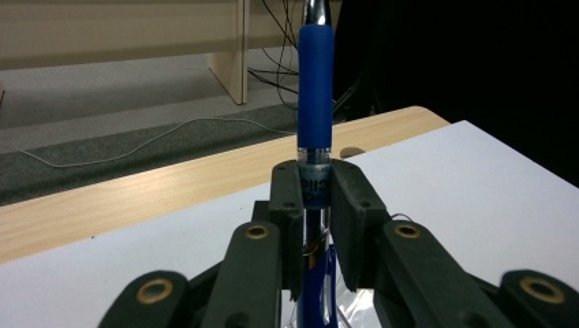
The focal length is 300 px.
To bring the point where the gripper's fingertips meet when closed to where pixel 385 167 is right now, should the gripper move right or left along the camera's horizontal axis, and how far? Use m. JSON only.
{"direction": "right", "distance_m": 0.126}

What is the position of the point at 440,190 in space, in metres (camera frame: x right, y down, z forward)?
(0.200, 0.035, 0.392)

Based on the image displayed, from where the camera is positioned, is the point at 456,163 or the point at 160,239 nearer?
the point at 160,239

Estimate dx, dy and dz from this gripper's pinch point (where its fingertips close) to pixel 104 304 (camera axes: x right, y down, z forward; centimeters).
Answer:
(-16.3, 10.8, 13.0)

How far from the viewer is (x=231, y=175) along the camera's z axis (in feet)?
1.318

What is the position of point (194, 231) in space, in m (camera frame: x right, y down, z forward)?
(-0.098, 0.069, 0.305)

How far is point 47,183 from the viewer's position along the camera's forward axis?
119.9 centimetres

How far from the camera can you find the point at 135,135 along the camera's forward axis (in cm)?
148.4

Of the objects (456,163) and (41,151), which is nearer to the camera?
(456,163)

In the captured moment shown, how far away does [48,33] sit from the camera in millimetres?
1162

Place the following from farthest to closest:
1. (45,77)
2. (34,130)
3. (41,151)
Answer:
(45,77), (34,130), (41,151)

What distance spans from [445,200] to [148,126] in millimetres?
1524

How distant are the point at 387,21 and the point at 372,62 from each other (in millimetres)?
173

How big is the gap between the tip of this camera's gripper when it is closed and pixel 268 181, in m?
0.289

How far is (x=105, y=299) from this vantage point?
24.6 centimetres

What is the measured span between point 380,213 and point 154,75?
7.170 feet

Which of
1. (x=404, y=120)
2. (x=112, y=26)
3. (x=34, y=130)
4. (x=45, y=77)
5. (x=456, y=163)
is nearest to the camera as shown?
(x=456, y=163)

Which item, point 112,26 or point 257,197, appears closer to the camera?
point 257,197

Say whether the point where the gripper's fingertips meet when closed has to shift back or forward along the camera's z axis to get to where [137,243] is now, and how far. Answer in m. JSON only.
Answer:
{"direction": "forward", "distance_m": 0.174}

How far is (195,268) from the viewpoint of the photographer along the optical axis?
0.275 metres

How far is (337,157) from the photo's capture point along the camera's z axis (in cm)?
45.5

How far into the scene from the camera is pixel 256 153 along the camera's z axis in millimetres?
441

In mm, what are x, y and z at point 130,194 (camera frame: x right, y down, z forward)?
(-192, 37, 357)

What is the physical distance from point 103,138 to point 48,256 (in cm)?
137.6

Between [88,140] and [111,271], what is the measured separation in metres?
1.430

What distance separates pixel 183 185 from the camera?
1.241 ft

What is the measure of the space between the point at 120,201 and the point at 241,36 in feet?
4.373
